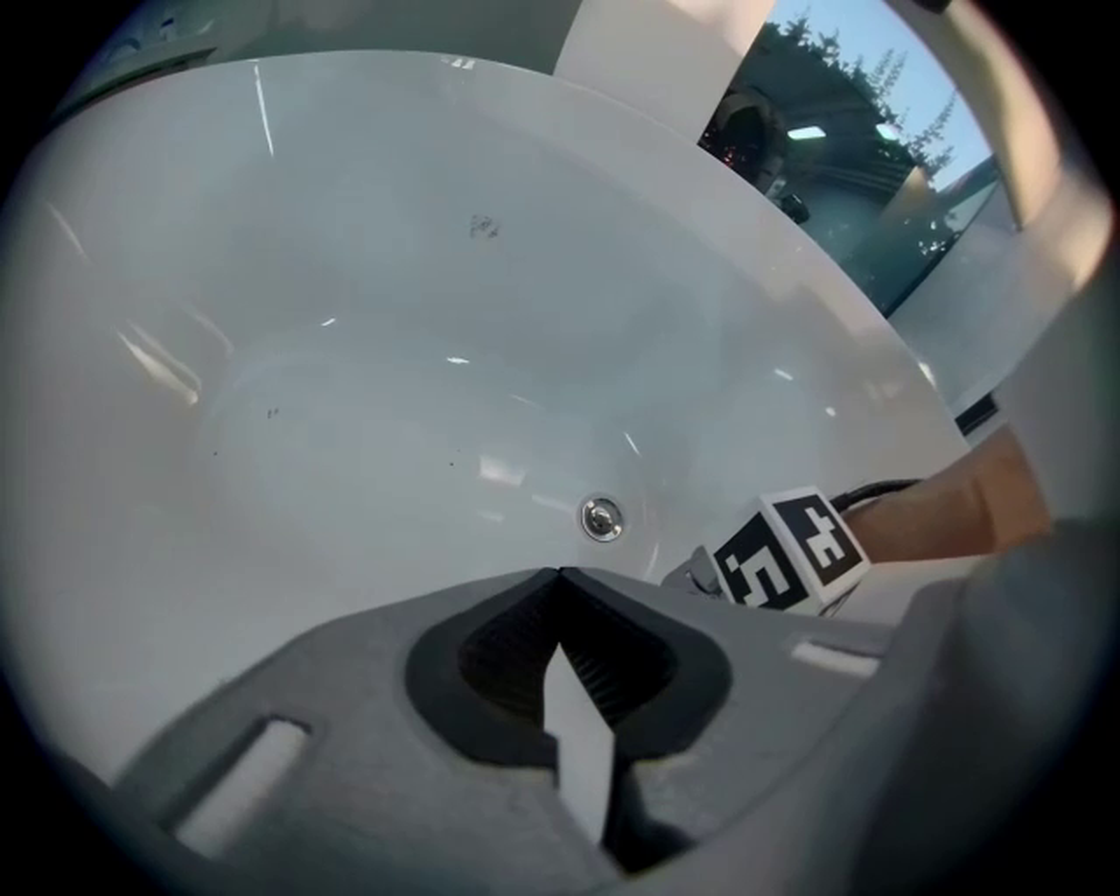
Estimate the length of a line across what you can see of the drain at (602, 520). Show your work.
True span ≈ 7.1 cm
Opposite edges: (602, 497), (602, 541)
Span in the image = 541 - 497 = 44 px
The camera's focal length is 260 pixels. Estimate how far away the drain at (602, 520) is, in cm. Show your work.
Distance = focal length × true span / span in the image = 260 × 7.1 / 44 = 42.0 cm
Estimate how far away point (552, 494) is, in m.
0.399
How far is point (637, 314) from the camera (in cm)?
33.4
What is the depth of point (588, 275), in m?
0.310
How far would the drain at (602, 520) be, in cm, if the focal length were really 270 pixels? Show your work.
Distance = focal length × true span / span in the image = 270 × 7.1 / 44 = 43.6 cm
